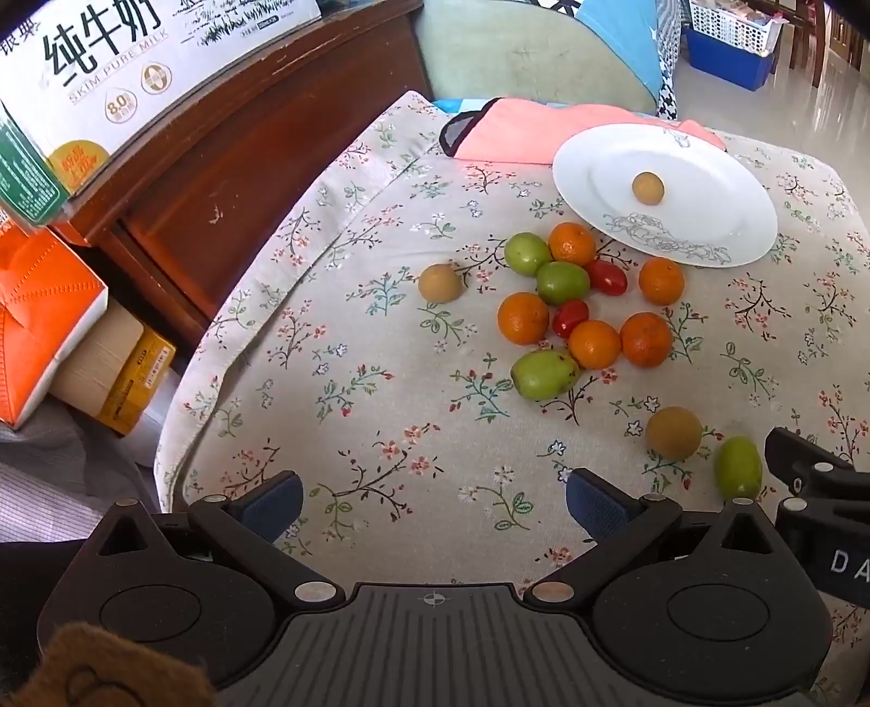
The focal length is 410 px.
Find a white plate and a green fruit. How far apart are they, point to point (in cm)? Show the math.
White plate: at (714, 217), depth ≈ 26.0 cm
Green fruit: at (542, 374), depth ≈ 21.1 cm
Gap across the image ≈ 21.8 cm
Depth gap = 26.0 − 21.1 = 4.9 cm
Straight-line distance = √(gap across the image² + depth gap²) = √(21.8² + 4.9²) = 22.3 cm
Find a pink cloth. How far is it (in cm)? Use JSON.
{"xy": [521, 131], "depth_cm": 34.2}
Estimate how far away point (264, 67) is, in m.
0.250
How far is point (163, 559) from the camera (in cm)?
5.9
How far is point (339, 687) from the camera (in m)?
0.040
